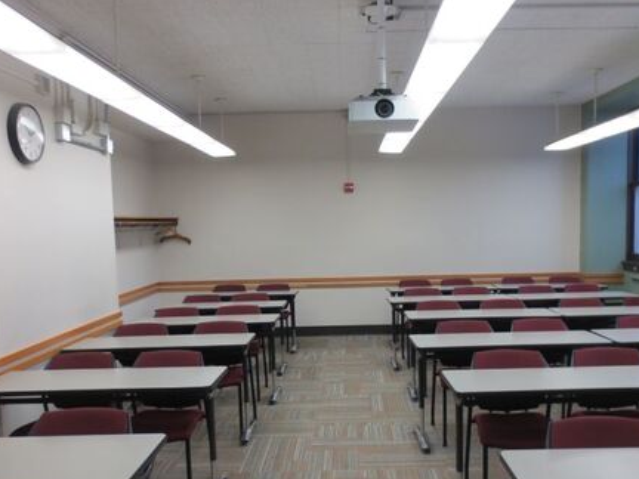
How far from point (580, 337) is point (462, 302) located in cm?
177

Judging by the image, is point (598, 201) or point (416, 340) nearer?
point (416, 340)

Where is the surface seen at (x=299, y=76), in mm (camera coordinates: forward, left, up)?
(5064, 210, 1789)

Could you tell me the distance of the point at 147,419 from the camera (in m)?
2.98

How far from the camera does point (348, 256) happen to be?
7.02 m

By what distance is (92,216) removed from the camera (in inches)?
184

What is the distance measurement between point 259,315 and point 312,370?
1.09 m

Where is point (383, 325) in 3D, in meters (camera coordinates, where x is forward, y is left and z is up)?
(7.03, -1.00, -1.34)

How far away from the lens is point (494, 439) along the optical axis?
8.20ft

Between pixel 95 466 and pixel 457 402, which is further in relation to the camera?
pixel 457 402

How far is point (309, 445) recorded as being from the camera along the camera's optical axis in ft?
11.6

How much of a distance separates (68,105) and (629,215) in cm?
720

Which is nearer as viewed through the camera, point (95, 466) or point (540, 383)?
point (95, 466)

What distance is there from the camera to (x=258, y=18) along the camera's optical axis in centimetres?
356

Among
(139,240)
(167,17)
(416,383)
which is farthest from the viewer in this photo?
(139,240)

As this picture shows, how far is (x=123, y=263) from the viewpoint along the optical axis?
19.8ft

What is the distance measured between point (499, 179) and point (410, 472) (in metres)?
4.97

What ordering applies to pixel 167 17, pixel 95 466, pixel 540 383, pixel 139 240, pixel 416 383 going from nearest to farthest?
1. pixel 95 466
2. pixel 540 383
3. pixel 167 17
4. pixel 416 383
5. pixel 139 240

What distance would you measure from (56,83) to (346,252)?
13.9 feet

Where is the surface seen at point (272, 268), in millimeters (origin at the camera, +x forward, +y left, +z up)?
(7082, 704, -445)

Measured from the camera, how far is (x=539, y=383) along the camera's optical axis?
2558mm

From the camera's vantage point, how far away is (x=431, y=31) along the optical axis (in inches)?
85.6

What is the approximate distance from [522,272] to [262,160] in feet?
14.2
